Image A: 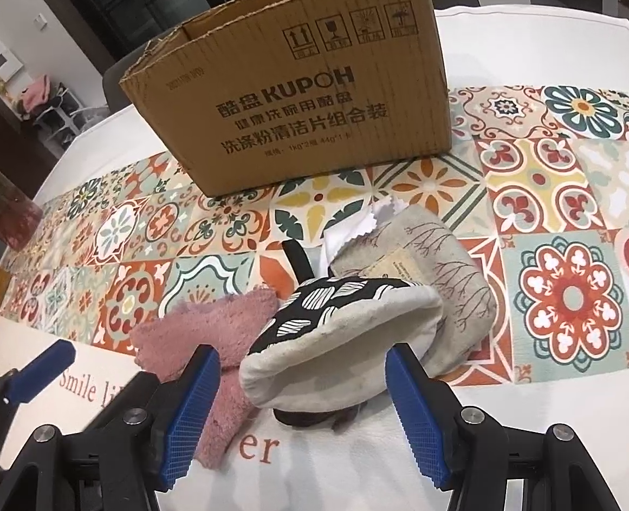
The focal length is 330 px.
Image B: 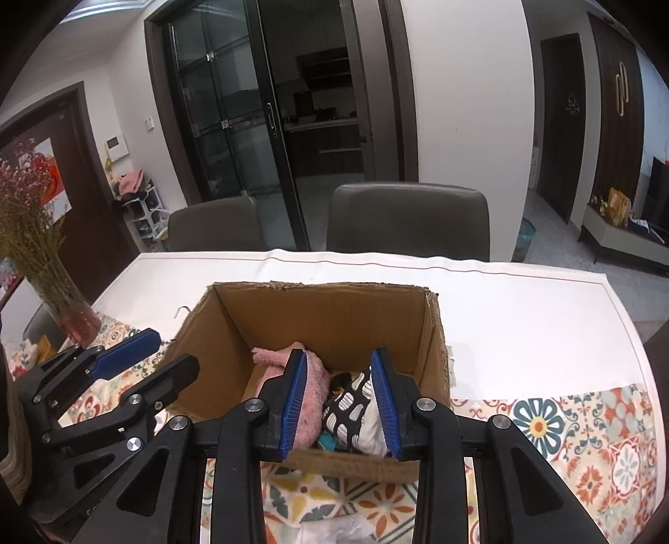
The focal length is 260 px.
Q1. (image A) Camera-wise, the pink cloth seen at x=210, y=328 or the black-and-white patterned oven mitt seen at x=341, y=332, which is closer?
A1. black-and-white patterned oven mitt

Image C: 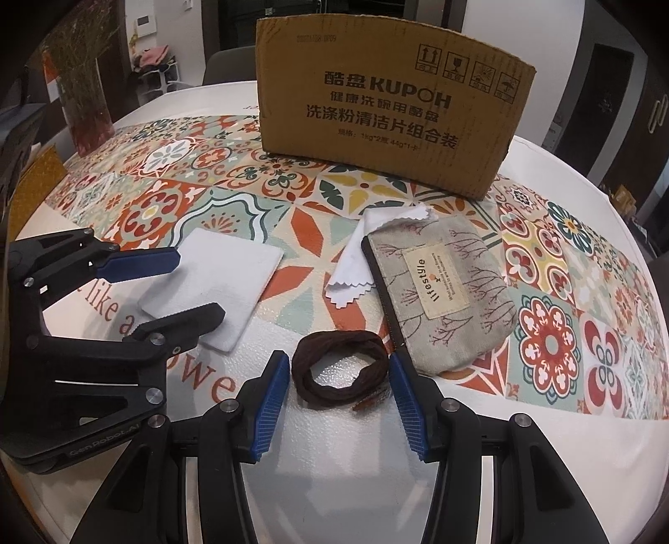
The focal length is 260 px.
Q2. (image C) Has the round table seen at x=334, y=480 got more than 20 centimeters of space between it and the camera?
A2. No.

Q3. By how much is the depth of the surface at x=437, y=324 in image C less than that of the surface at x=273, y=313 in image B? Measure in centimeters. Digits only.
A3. 13.6

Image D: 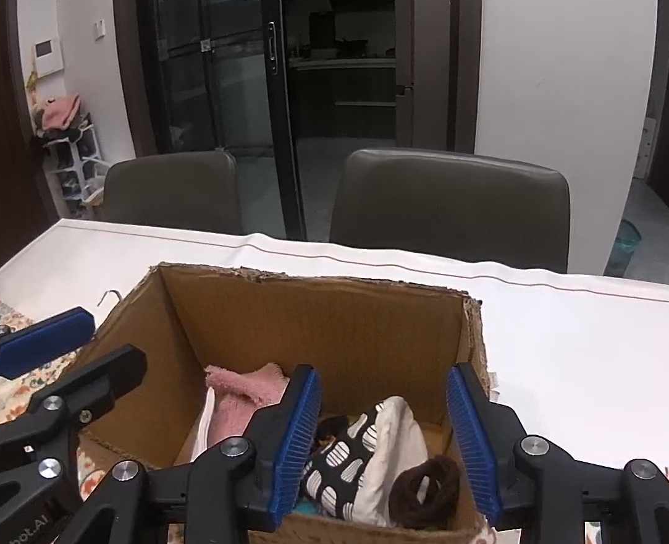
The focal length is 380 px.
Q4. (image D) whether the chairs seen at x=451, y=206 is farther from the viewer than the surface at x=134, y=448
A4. Yes.

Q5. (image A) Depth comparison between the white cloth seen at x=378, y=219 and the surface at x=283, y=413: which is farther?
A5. white cloth seen at x=378, y=219

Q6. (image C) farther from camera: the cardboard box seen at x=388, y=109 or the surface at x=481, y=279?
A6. cardboard box seen at x=388, y=109

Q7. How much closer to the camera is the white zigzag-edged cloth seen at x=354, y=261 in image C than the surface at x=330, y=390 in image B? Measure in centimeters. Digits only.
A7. 11.5

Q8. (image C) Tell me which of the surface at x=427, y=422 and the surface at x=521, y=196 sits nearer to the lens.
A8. surface at x=427, y=422

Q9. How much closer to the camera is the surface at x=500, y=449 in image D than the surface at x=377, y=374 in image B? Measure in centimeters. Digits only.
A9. 3.5

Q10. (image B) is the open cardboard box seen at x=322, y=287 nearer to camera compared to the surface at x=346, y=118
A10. Yes.

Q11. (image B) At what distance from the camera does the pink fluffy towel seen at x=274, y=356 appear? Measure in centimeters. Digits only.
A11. 26.5

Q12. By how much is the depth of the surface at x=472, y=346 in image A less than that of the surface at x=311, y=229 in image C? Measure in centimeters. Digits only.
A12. 2.5

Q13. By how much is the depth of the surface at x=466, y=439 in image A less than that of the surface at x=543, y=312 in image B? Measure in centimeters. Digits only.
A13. 27.1

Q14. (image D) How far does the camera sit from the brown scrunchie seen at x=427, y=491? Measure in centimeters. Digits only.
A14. 18.1

